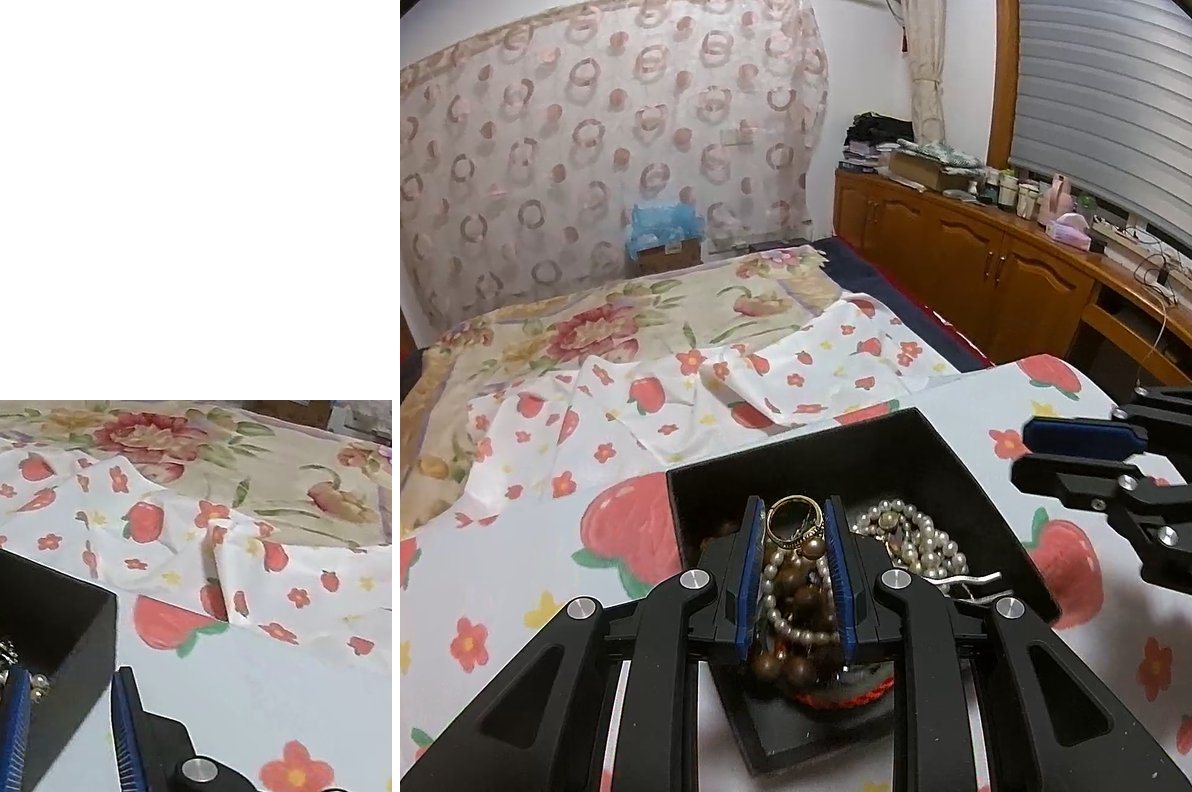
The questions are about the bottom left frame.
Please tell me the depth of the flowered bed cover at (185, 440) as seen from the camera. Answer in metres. 1.040 metres
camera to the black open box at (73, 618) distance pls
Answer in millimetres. 188 millimetres
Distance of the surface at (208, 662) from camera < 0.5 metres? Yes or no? yes
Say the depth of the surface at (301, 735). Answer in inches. 8.2 inches
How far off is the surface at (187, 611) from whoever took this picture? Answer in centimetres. 25.6 centimetres
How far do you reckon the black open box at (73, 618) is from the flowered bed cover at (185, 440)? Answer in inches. 36.6 inches
